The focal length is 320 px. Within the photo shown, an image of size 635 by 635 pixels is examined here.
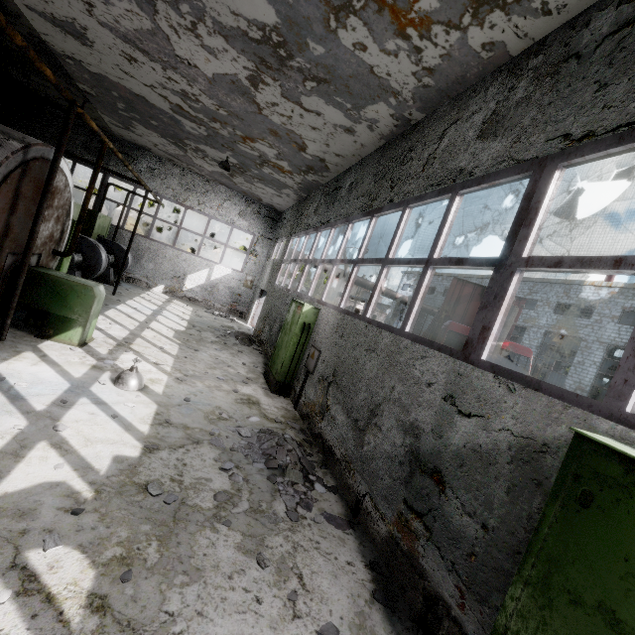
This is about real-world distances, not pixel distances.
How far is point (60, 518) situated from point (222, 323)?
12.8 m

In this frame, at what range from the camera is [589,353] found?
23172 mm

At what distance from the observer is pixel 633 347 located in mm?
2363

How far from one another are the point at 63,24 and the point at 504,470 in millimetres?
12720

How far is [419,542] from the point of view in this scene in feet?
11.3

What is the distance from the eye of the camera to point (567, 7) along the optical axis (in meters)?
3.71

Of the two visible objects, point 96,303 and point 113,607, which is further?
point 96,303

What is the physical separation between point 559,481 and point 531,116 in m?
4.11

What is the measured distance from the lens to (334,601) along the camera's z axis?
309 centimetres

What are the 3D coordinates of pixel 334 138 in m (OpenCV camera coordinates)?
(0.47, -4.80, 8.52)

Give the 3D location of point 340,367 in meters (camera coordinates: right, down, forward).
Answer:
(0.46, 1.00, 6.32)

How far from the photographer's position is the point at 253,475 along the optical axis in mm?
4578

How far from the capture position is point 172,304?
51.1ft

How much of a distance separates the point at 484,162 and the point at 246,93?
6409 millimetres

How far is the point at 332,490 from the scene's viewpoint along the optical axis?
4.89 m

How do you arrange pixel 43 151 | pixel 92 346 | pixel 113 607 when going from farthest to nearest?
1. pixel 92 346
2. pixel 43 151
3. pixel 113 607

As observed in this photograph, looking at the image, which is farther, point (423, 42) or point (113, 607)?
point (423, 42)

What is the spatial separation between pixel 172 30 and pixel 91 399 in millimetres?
7456

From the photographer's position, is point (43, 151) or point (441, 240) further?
point (43, 151)

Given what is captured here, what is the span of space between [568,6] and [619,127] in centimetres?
205

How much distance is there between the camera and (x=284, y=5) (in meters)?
5.05

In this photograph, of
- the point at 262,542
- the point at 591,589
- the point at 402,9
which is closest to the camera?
the point at 591,589

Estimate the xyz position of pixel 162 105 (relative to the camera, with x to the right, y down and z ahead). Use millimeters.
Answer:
(-5093, -6948, 10414)
